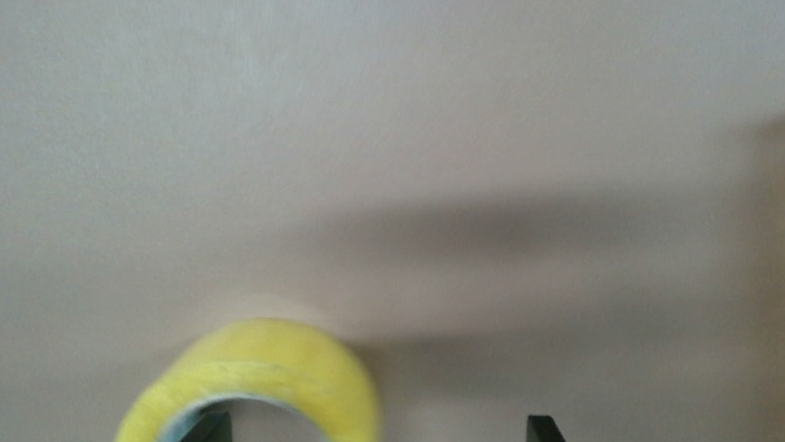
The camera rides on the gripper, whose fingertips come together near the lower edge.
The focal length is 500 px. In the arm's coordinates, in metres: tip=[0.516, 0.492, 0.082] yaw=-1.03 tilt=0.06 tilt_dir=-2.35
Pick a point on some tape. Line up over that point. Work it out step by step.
Tape: at (283, 364)
Going straight down, the gripper lands at: (391, 329)
Gap right in the picture ≈ -0.041 m
Gap up in the picture ≈ 0.005 m (measured parallel to the ground, though from here the point appears below the landing spot)
Picture right, in the arm's axes = (cos(yaw), sin(yaw)) = (cos(-1.03), sin(-1.03)) = (0.515, -0.857)
Picture up, in the arm's axes = (-sin(yaw), cos(yaw)) = (0.857, 0.515)
Move = gap right × picture right + gap up × picture up = -0.041 × (0.515, -0.857) + 0.005 × (0.857, 0.515) = (-0.017, 0.038) m
New position = tip + move = (0.516, 0.492) + (-0.017, 0.038) = (0.499, 0.530) m
Length of the move = √((-0.017)² + 0.038²) = 0.042 m
Lined up before moving (within 0.02 m)? 0.042 ≥ 0.02, so no
